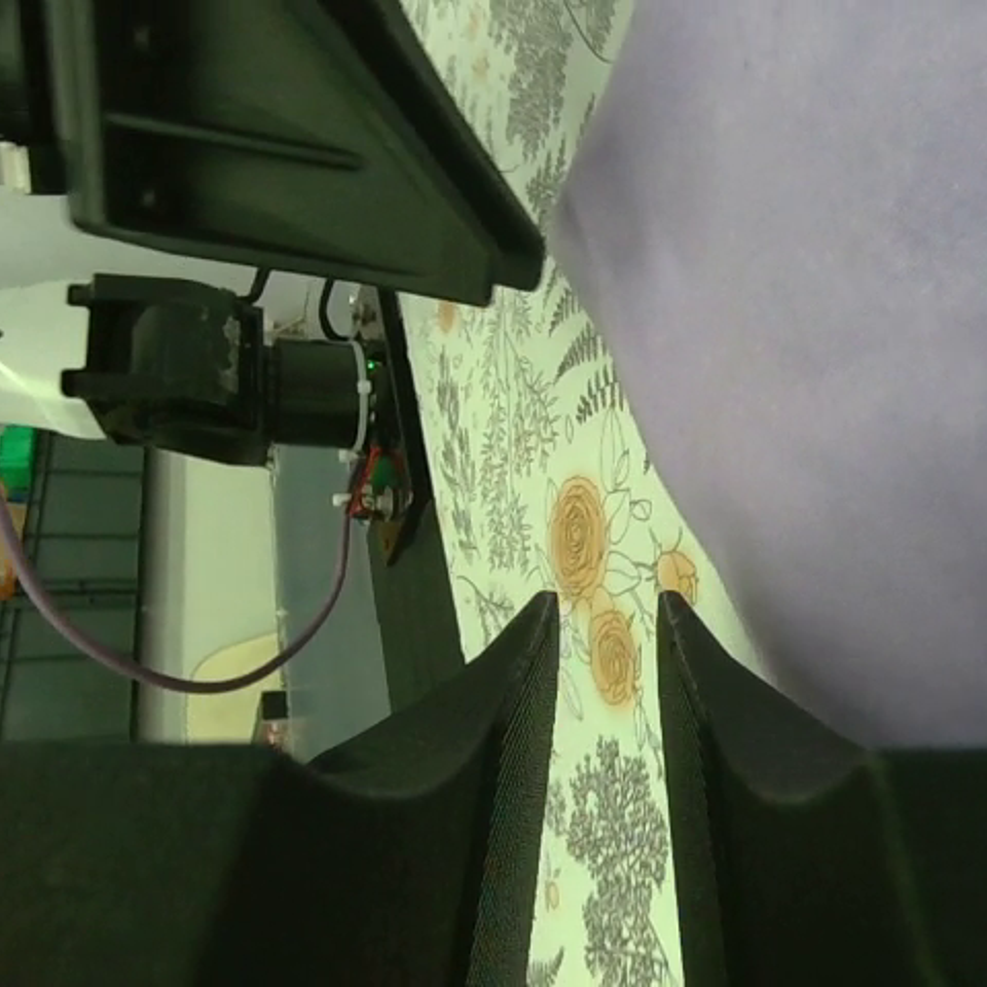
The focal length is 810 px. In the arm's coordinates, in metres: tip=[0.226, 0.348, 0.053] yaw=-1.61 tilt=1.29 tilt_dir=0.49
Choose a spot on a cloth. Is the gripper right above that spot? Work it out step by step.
Cloth: at (916, 266)
Where the gripper would land: (780, 604)
Gap right in the image ≈ 0.044 m
Gap up in the image ≈ 0.057 m
Image right, in the arm's axes = (cos(yaw), sin(yaw)) = (cos(-1.61), sin(-1.61)) = (-0.039, -0.999)
Image up, in the arm's axes = (-sin(yaw), cos(yaw)) = (0.999, -0.039)
Move = gap right * image right + gap up * image up = 0.044 * (-0.039, -0.999) + 0.057 * (0.999, -0.039) = (0.055, -0.046) m
Target = tip + move = (0.226, 0.348) + (0.055, -0.046) = (0.281, 0.302) m
Length of the move = sqrt(0.055^2 + (-0.046)^2) = 0.072 m
Lined up (within 0.02 m)? 0.072 >= 0.02, so no
